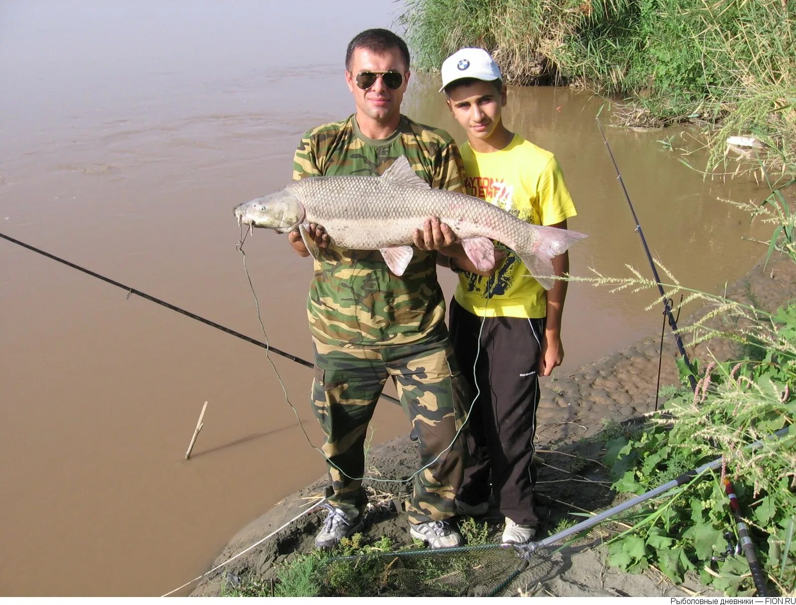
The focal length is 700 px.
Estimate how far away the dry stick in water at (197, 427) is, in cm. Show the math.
Endpoints: (207, 402), (186, 459)
Real size ≈ 36.7 cm
Size in pixels = √((207 − 186)² + (459 − 402)²) = 61 px
Distance = focal length × real size / size in pixels = 700 × 36.7 / 61 = 421.1 cm
